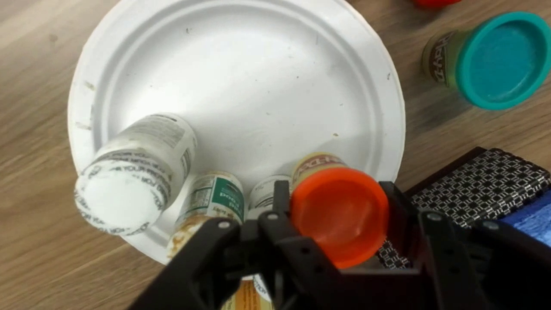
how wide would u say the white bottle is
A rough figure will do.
Probably around 4 centimetres.
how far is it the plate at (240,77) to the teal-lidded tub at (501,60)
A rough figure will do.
About 15 centimetres.
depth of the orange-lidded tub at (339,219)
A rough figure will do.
Roughly 15 centimetres.
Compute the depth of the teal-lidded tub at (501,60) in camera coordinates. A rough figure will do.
That's 17 centimetres.
